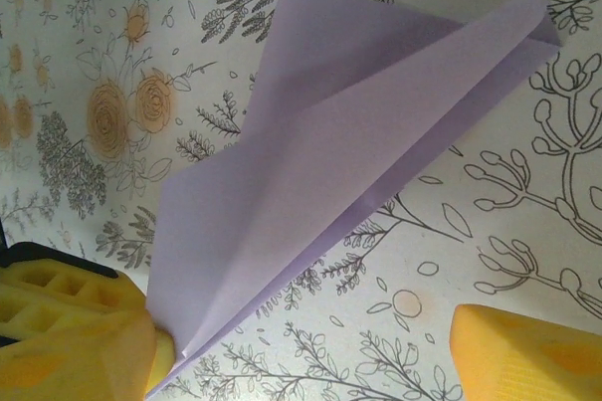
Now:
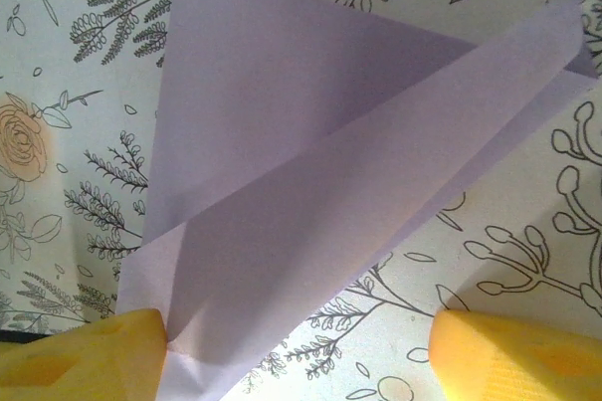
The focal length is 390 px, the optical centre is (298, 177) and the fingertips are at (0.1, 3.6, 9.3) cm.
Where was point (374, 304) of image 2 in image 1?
[394, 223]
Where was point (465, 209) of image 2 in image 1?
[465, 139]
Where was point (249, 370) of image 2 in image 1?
[292, 288]
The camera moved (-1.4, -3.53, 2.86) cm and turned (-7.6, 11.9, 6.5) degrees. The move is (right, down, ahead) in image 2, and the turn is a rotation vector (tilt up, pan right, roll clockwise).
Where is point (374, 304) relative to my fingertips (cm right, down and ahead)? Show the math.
Match in image 1: (394, 223)
Lens distortion: small
Without the rotation = (394, 223) rotated by (7.6, -11.9, -6.5) degrees = (312, 164)
Shift in y = 164 - 304 = -140 px
Pixels from centre = 164 - 177 = -13 px
Depth = (focal length * move down - pixels from centre * move ahead) / shift = (390 * (-3.53) - (-13) * 2.86) / (-140) = (-1376.7 - (-37.18)) / (-140) = -1339.52 / (-140) = 9.6 cm
Right of the camera = (x - centre x) * depth / focal length = (374 - 298) * 9.6 / 390 = 1.9 cm
Down from the camera = (y - centre y) * depth / focal length = (304 - 177) * 9.6 / 390 = 3.1 cm
Offset = (right, down, depth) - fingertips = (1.9, 3.1, 9.6) - (0.1, 3.6, 9.3) = (1.8, -0.5, 0.3) cm
Between the fingers? yes
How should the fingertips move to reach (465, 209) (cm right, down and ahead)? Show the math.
Match in image 1: (465, 139)
Lens distortion: small
Without the rotation = (465, 139) rotated by (7.6, -11.9, -6.5) degrees = (371, 76)
Shift in y = 76 - 209 = -133 px
Pixels from centre = 76 - 177 = -101 px
Depth = (focal length * move down - pixels from centre * move ahead) / shift = (390 * (-3.53) - (-101) * 2.86) / (-133) = (-1376.7 - (-288.86)) / (-133) = -1087.84 / (-133) = 8.2 cm
Right of the camera = (x - centre x) * depth / focal length = (465 - 298) * 8.2 / 390 = 3.5 cm
Down from the camera = (y - centre y) * depth / focal length = (209 - 177) * 8.2 / 390 = 0.7 cm
Offset = (right, down, depth) - fingertips = (3.5, 0.7, 8.2) - (0.1, 3.6, 9.3) = (3.4, -2.9, -1.1) cm
Between the fingers? no
